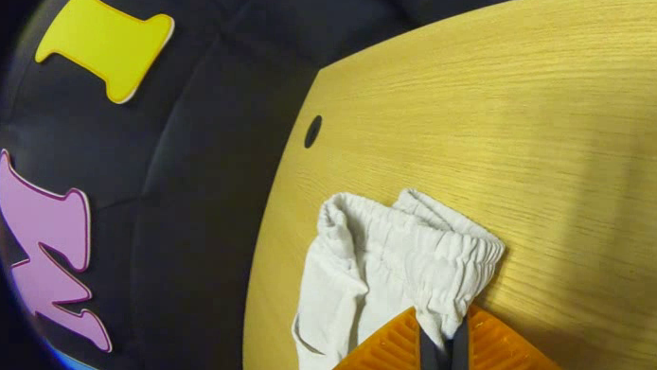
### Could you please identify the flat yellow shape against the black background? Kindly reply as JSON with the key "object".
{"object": "letter I"}

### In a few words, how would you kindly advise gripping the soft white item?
Pinch the fabric gently, without tearing it.

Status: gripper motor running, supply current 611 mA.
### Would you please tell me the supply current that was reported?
611 mA

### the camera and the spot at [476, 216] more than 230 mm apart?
no

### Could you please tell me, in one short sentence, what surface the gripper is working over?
It is working over a light, yellowish wood-grain surface.

